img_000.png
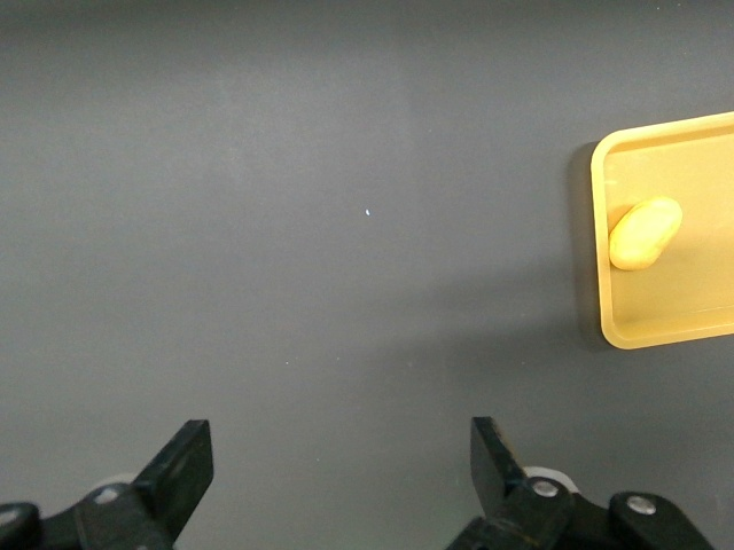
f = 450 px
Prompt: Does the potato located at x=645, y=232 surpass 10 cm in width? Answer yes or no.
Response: No

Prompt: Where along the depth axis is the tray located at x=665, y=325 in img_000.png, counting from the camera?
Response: 55.3 cm

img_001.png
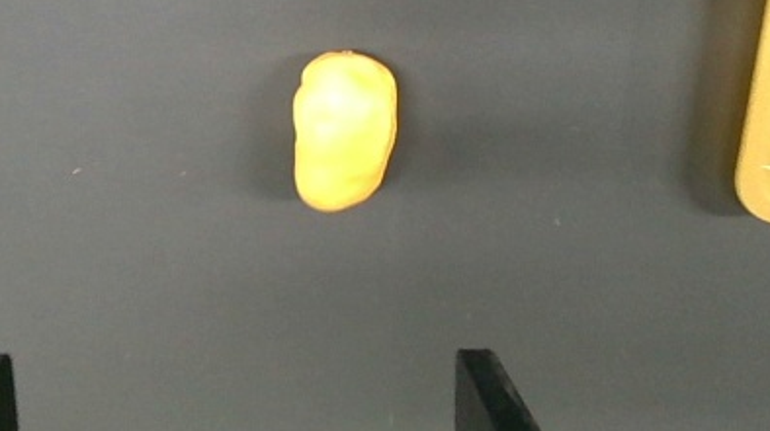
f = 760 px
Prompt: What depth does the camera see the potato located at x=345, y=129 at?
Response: 40.7 cm

